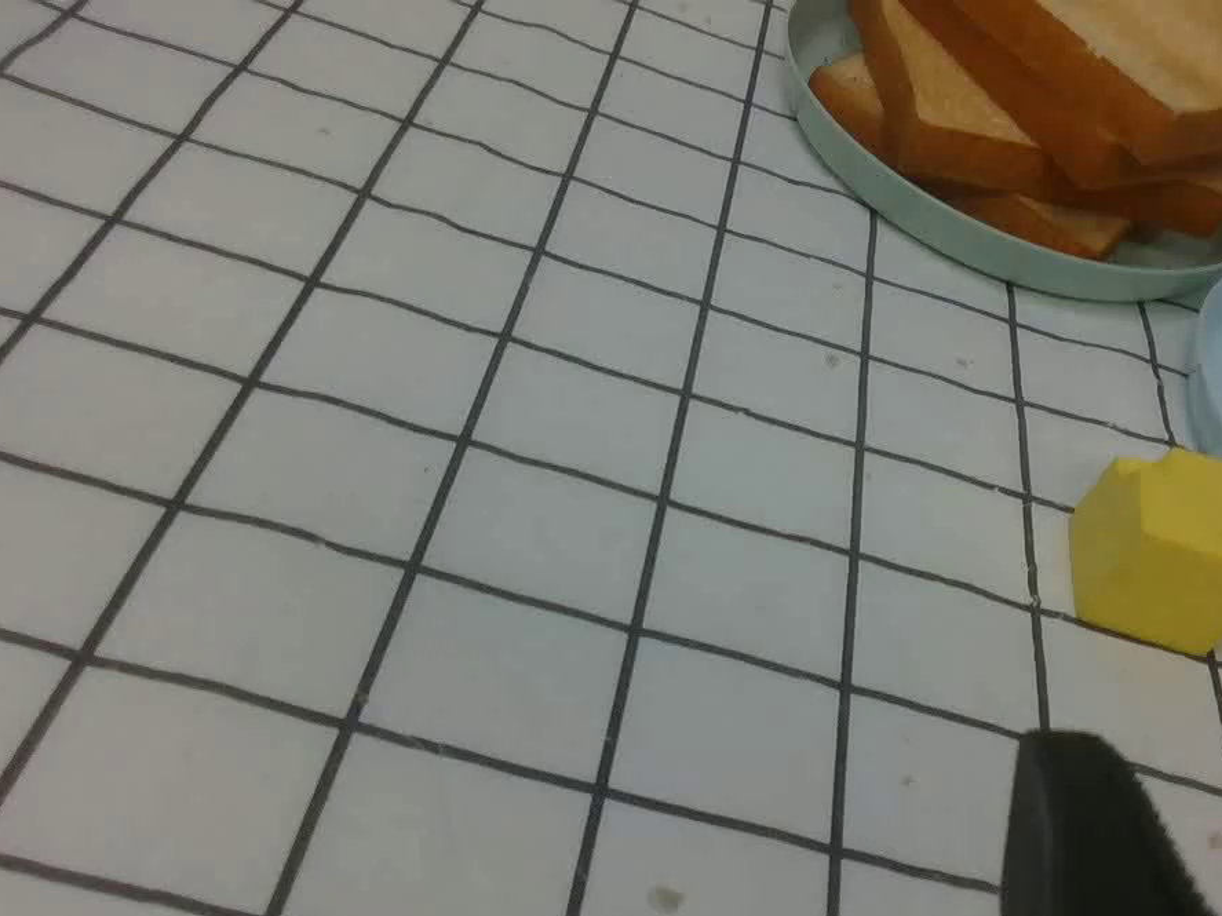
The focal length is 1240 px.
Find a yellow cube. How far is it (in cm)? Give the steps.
Location: (1171, 532)
Edges: (1146, 641), (1202, 455)
Span in pixels = sqrt((1202 - 1146)**2 + (641 - 455)**2) = 194 px
Real span ~ 4.7 cm
Depth = focal length * real span / span in pixels = 1240 * 4.7 / 194 = 30.0 cm
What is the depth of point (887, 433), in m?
0.334
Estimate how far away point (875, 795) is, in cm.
25.3
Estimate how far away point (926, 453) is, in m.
0.333
